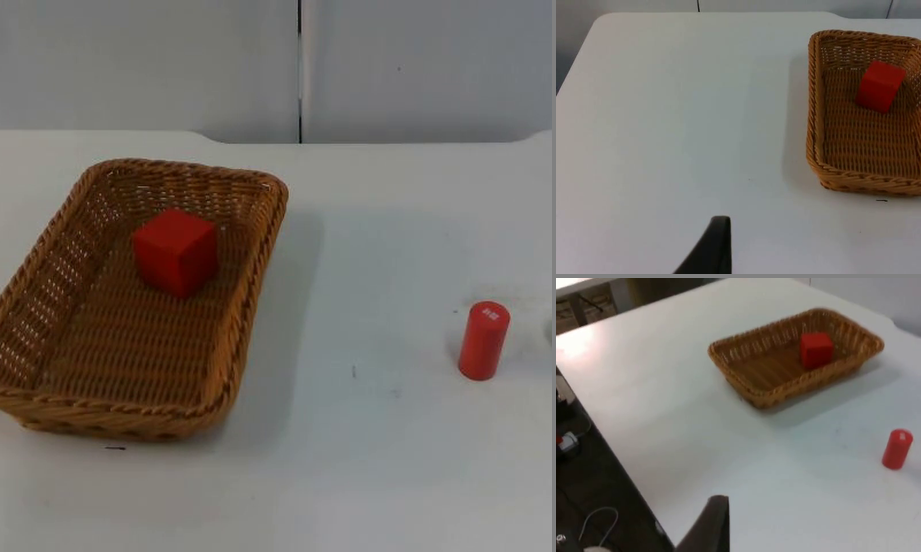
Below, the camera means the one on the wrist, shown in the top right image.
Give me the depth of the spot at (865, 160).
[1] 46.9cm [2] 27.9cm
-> [1] 46.9cm
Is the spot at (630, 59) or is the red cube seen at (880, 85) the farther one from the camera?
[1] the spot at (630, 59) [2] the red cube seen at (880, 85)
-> [1] the spot at (630, 59)
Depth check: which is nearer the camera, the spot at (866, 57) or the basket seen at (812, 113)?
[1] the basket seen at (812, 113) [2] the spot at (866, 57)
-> [1] the basket seen at (812, 113)
